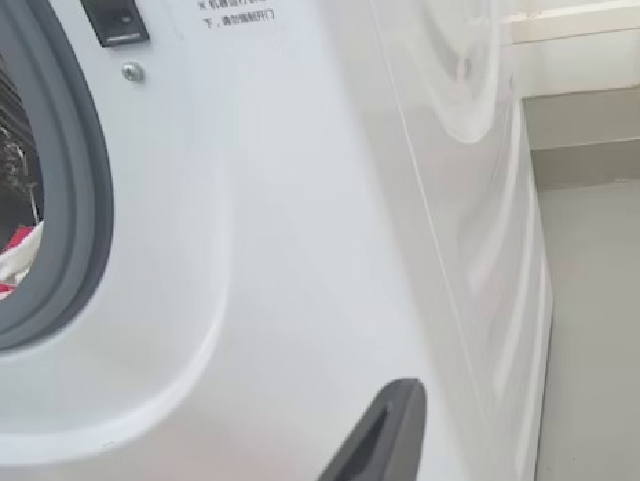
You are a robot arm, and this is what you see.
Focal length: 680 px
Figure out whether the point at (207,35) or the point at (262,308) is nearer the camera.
the point at (207,35)

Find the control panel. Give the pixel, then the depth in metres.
no control panel visible

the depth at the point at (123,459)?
about 0.448 m

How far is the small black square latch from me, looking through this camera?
about 0.310 m

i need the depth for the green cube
not in view

